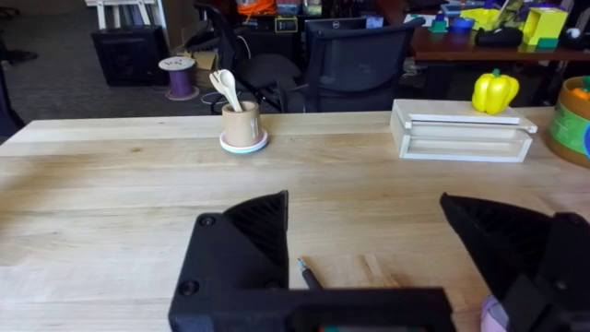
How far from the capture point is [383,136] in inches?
20.81

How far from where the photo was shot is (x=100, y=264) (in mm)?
353

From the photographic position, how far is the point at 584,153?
1.567 ft

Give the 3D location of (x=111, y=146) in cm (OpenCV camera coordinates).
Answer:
(-28.2, -3.6, 52.2)

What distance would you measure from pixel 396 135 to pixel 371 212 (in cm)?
16.9

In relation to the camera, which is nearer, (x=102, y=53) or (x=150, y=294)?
(x=150, y=294)

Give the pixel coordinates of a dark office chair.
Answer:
(355, 65)

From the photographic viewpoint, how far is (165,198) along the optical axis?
0.429 meters

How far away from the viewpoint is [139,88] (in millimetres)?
2703

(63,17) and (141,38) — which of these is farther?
(63,17)

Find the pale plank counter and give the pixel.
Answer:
(112, 175)

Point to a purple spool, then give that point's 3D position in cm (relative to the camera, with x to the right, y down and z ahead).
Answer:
(177, 77), at (-85.8, -68.3, 250.8)

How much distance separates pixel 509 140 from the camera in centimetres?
50.8

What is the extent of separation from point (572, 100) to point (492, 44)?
111.0 cm

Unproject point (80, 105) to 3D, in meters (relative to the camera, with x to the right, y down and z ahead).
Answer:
(-1.571, -0.474, 2.491)

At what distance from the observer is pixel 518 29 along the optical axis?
4.705 ft

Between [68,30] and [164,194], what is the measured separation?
4595 mm

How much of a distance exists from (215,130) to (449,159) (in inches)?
14.28

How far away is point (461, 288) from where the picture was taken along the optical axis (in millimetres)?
325

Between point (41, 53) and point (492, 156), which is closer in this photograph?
point (492, 156)

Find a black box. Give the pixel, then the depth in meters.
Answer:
(130, 53), 2.844 meters
